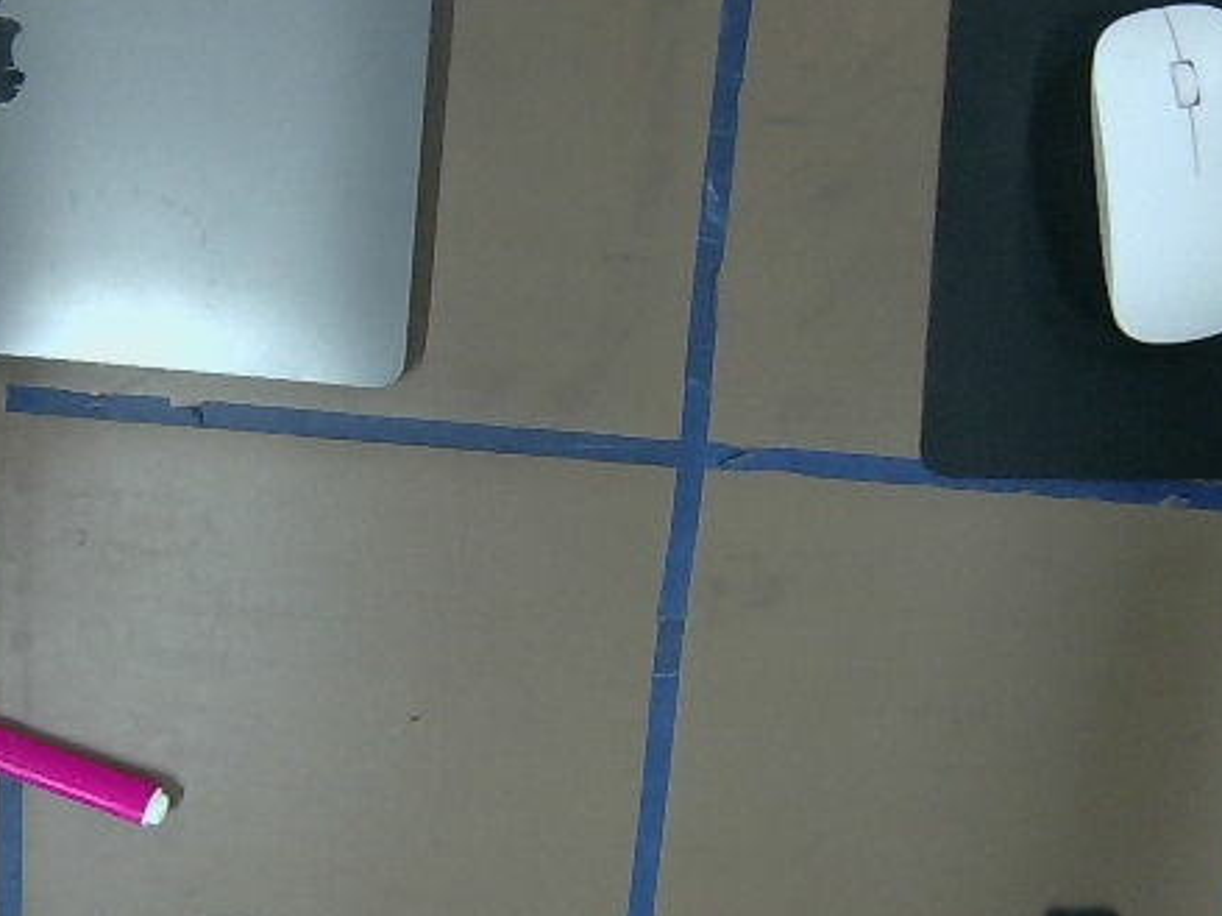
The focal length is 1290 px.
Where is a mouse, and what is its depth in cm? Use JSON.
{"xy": [1181, 87], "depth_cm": 41.4}
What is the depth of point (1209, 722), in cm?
47.8
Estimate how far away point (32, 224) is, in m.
0.441
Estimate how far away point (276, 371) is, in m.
0.452
